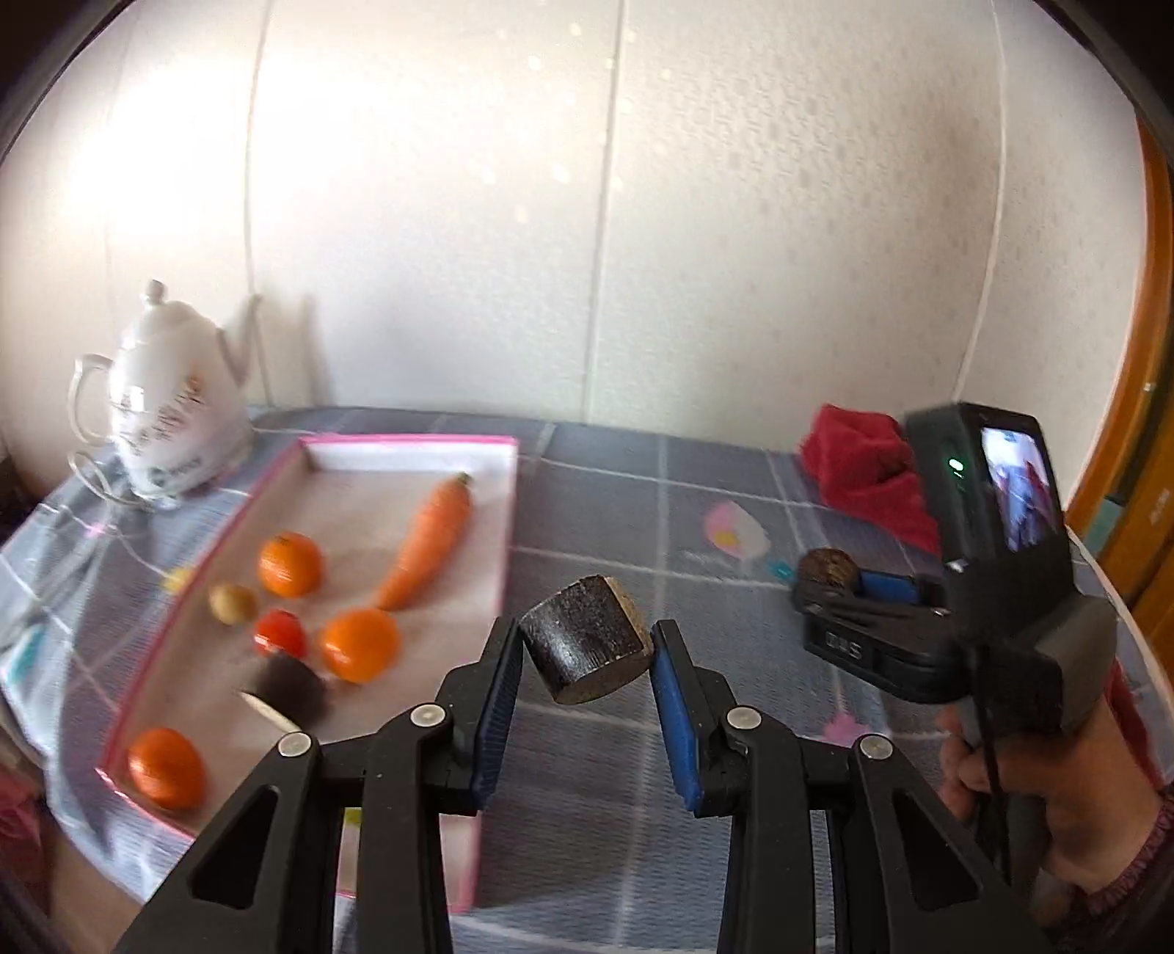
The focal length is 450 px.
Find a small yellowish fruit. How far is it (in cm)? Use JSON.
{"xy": [232, 602], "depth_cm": 19.0}
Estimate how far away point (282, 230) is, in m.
0.32
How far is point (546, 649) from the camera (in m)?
0.10
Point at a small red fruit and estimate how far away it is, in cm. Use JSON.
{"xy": [279, 632], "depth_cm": 18.1}
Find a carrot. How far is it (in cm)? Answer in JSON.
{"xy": [430, 544], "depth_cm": 24.6}
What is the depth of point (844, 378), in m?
0.37
